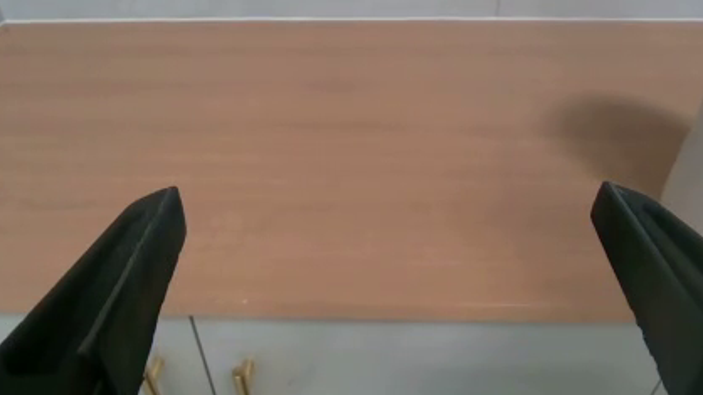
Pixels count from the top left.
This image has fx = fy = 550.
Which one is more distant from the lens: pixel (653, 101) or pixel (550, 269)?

pixel (653, 101)

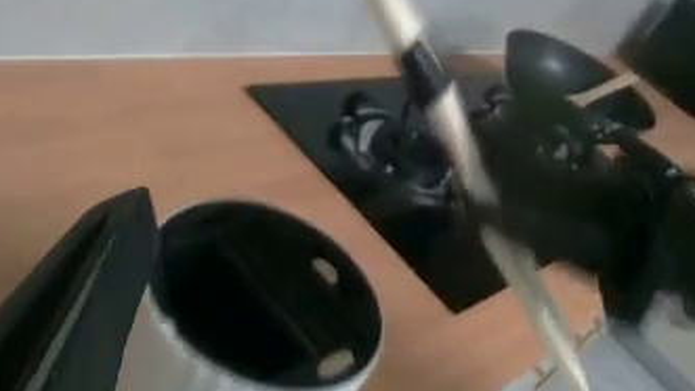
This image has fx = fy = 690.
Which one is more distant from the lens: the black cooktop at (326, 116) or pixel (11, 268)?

black cooktop at (326, 116)

